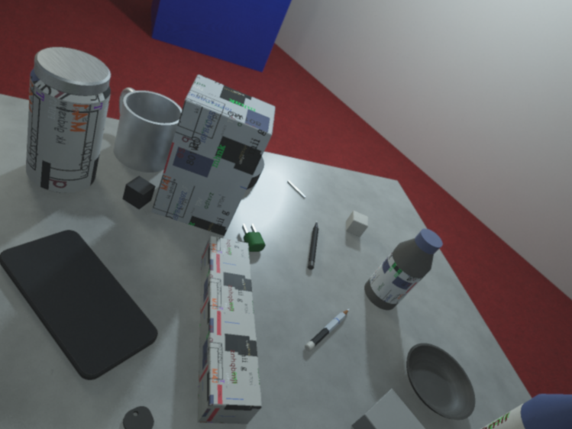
Question: Roughly how far is the cube located at [138, 192] from the jar located at [66, 119] in the actual scene in inches?
Answer: about 4.5 inches

Question: What is the distance between the camera and the pencil located at [325, 330] in inches?
Answer: about 18.9 inches

Question: How far is the jar located at [66, 119] from me, looking through this camera in inches?
Answer: about 16.2 inches

Question: Estimate the true distance between the pencil located at [325, 330] and the box located at [227, 336]. I need it in inches.
Answer: about 5.3 inches

Question: What's the spatial distance between the spot at [64, 185] and the spot at [526, 314] in inches?
Answer: about 89.6 inches

Question: What is the distance between the camera and the cube located at [138, 192] in inches?
Answer: about 19.5 inches

Question: How much is the distance from the spot at [450, 73] to the spot at [46, 82] in inches?
Answer: about 104.5 inches

